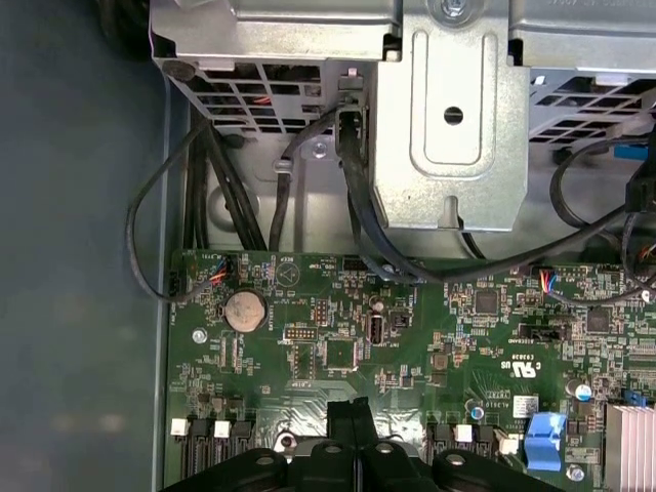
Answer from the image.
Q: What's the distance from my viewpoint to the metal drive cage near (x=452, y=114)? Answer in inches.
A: The depth of the metal drive cage near (x=452, y=114) is 5.0 inches.
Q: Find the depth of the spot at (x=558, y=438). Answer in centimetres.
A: In camera coordinates, the spot at (x=558, y=438) has a depth of 20.3 centimetres.
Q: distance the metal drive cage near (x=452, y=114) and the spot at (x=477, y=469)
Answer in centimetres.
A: The 3D distance between the metal drive cage near (x=452, y=114) and the spot at (x=477, y=469) comes to 10.0 centimetres.
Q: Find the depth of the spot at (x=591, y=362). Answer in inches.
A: The spot at (x=591, y=362) sits 8.1 inches from the camera.
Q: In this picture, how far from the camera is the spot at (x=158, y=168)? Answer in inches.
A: From the lens, the spot at (x=158, y=168) is about 7.6 inches away.
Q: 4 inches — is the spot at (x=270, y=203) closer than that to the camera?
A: No.
